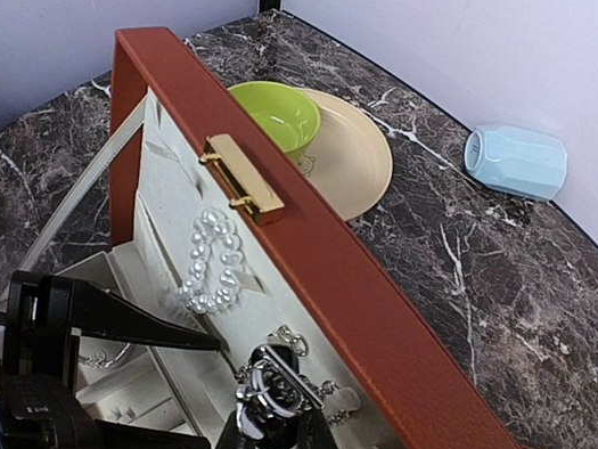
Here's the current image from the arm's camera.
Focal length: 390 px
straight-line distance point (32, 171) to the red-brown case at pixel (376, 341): 43.2 cm
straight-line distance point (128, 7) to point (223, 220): 50.8 cm
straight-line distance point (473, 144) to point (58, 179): 47.0 cm
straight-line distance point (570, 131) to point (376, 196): 28.2 cm
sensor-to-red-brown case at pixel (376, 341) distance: 9.5 cm
